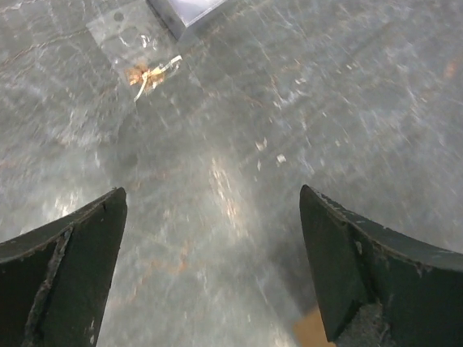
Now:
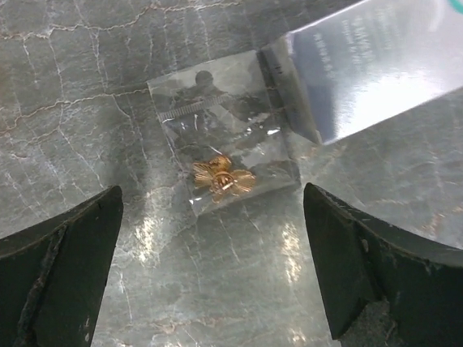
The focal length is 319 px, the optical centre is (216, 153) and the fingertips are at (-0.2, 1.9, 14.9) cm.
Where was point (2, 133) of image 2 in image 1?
out of view
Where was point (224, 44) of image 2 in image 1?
out of view
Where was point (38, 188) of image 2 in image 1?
[29, 104]
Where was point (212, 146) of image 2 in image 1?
[133, 57]
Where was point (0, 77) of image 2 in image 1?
out of view
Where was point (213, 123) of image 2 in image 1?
[131, 43]
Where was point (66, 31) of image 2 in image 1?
[29, 3]
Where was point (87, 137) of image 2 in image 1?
[55, 65]
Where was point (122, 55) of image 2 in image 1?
[67, 12]
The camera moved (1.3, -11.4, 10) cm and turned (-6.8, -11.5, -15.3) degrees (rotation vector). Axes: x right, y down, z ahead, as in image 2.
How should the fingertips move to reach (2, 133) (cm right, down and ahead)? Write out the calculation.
Same point in image 1: out of view, so can't triangulate
Depth ~ 14.9 cm
Right of the camera = (x - centre x) * depth / focal length = (2 - 216) * 14.9 / 319 = -10.0 cm
Down from the camera = (y - centre y) * depth / focal length = (133 - 153) * 14.9 / 319 = -0.9 cm
From the fingertips = (right, down, depth) - fingertips = (-10.0, -0.9, 14.9) - (-0.2, 1.9, 14.9) = (-9.8, -2.8, 0.0) cm
Is that point where the fingertips would close? no
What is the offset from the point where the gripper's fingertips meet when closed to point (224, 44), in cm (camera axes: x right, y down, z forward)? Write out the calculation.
Same point in image 1: out of view, so can't triangulate
Depth ~ 14.4 cm
Right of the camera = (x - centre x) * depth / focal length = (224 - 216) * 14.4 / 319 = 0.4 cm
Down from the camera = (y - centre y) * depth / focal length = (44 - 153) * 14.4 / 319 = -4.9 cm
From the fingertips = (right, down, depth) - fingertips = (0.4, -4.9, 14.4) - (-0.2, 1.9, 14.9) = (0.6, -6.8, -0.5) cm
Is that point where the fingertips would close? no
